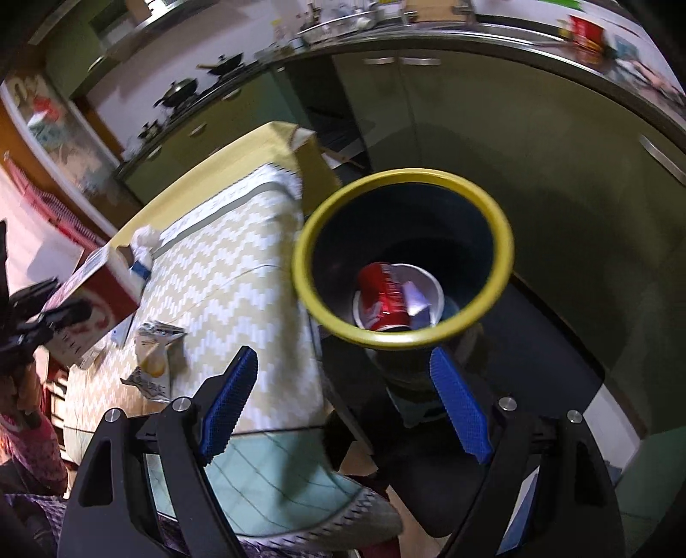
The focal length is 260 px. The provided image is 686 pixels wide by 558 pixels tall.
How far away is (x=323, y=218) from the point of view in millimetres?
317

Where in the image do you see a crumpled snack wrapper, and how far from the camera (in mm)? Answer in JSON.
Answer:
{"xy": [154, 356], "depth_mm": 190}

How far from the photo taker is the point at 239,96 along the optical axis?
1.339 meters

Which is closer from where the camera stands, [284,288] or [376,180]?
[284,288]

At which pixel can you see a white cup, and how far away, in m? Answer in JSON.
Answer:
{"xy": [433, 296], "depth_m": 0.367}

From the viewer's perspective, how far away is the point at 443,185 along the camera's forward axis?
29.0cm

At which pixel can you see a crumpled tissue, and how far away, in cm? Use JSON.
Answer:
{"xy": [143, 241], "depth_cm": 34.6}

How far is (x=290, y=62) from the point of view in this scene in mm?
1024

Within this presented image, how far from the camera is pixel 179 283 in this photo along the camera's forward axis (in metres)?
0.275

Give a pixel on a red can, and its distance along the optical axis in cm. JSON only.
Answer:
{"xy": [383, 296], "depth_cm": 32.4}

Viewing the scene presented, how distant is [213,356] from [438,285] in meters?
0.304

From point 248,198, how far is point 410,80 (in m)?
0.618

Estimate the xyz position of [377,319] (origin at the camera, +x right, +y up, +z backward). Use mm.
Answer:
(44, -43, -314)

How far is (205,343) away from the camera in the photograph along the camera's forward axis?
213mm

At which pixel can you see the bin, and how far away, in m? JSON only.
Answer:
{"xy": [506, 249], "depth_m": 0.209}

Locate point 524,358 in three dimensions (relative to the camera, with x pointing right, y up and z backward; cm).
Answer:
(60.4, -24.8, -69.4)

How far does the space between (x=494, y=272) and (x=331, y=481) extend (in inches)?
8.80

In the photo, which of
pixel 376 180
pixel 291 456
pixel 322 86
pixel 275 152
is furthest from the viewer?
pixel 322 86

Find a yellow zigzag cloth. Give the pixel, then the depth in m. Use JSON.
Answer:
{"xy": [240, 266], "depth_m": 0.245}

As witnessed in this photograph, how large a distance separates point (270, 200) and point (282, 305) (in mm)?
141

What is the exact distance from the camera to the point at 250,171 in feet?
1.165

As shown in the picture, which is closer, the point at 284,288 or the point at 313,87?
the point at 284,288

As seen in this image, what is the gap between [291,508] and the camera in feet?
0.413
